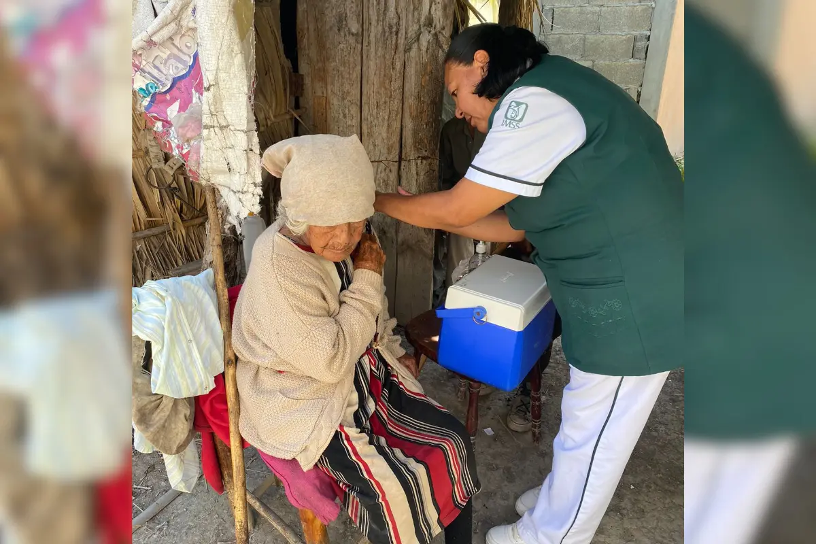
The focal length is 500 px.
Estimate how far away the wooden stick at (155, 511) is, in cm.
223.8
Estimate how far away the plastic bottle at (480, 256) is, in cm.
252.3
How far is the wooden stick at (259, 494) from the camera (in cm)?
235.2
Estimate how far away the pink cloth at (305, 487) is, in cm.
164.3
